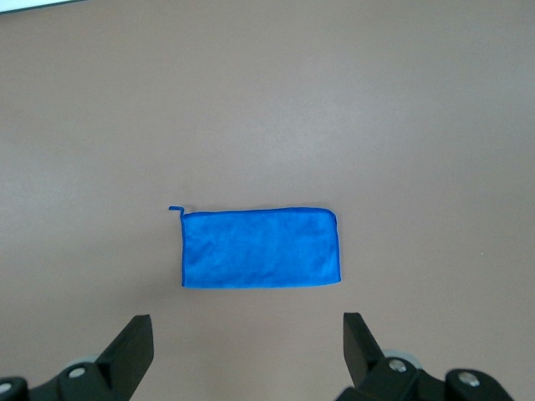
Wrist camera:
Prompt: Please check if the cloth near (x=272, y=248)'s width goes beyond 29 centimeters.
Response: no

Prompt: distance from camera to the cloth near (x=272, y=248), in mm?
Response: 614 millimeters

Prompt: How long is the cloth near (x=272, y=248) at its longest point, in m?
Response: 0.294 meters

